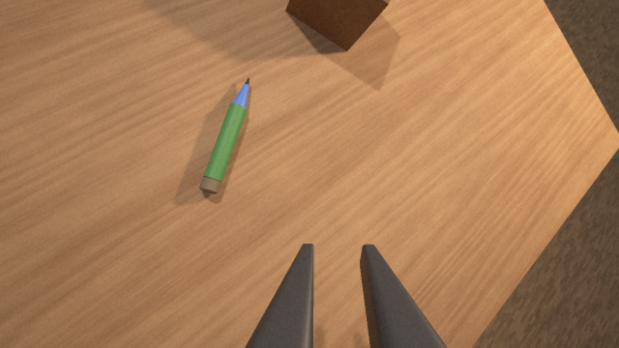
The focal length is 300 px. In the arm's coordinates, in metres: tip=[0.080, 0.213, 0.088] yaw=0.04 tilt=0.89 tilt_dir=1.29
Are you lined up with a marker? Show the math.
Marker: at (225, 142)
Going straight down, the gripper lands at: (281, 240)
Gap right in the image ~ -0.042 m
Gap up in the image ~ 0.065 m
Image right, in the arm's axes = (cos(yaw), sin(yaw)) = (cos(0.04), sin(0.04)) = (0.999, 0.040)
Image up, in the arm's axes = (-sin(yaw), cos(yaw)) = (-0.040, 0.999)
Move = gap right * image right + gap up * image up = -0.042 * (0.999, 0.040) + 0.065 * (-0.040, 0.999) = (-0.045, 0.063) m
Target = tip + move = (0.080, 0.213) + (-0.045, 0.063) = (0.035, 0.276) m
Length of the move = sqrt((-0.045)**2 + 0.063**2) = 0.077 m
Lined up (within 0.02 m)? 0.077 >= 0.02, so no
